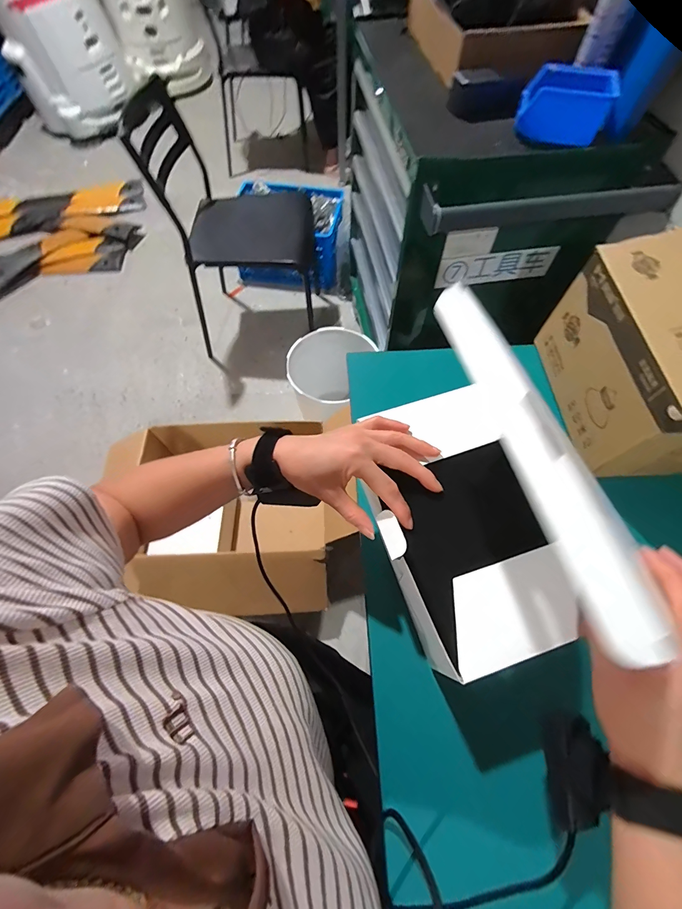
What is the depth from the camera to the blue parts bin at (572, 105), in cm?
63.5
